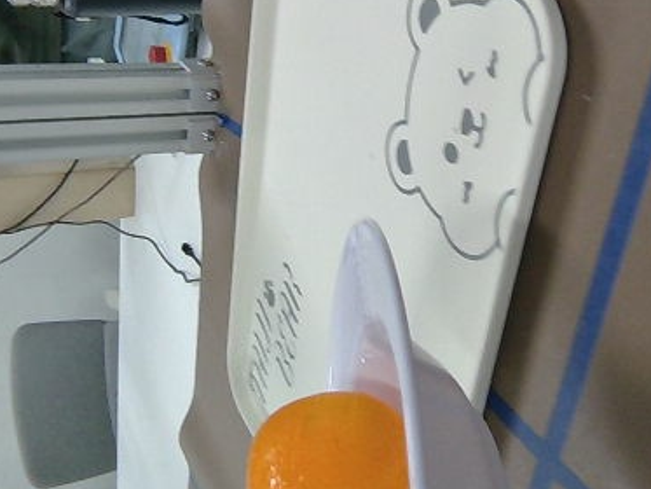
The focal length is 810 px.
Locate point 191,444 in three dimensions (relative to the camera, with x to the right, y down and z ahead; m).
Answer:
(-0.139, 0.206, 0.858)

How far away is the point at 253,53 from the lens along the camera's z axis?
538mm

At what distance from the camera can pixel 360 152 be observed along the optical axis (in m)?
0.447

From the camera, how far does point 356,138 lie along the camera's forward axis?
44.7 cm

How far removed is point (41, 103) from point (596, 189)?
425 mm

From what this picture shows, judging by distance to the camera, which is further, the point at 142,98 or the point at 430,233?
the point at 142,98

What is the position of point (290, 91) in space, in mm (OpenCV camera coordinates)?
(-23, -99, 518)

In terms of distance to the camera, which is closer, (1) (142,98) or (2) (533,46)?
(2) (533,46)

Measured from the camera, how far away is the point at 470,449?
19.0 cm

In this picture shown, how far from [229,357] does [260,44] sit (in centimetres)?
27.7

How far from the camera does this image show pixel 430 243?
0.392 metres

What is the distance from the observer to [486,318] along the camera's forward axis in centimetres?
35.7

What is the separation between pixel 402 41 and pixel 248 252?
26.9 cm

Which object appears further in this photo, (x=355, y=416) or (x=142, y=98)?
(x=142, y=98)

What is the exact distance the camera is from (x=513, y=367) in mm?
351

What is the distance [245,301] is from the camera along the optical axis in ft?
2.093

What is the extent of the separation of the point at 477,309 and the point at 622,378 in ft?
0.262

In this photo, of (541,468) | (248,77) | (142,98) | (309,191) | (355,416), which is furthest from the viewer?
(142,98)

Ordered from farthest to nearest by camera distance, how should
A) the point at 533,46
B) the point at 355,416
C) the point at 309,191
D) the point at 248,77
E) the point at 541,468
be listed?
the point at 248,77 → the point at 309,191 → the point at 541,468 → the point at 533,46 → the point at 355,416

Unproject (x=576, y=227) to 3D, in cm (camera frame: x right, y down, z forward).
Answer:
(9.6, -0.6, 30.4)

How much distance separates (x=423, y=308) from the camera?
0.404 m

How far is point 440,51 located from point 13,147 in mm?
356

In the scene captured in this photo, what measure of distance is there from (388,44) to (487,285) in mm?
137
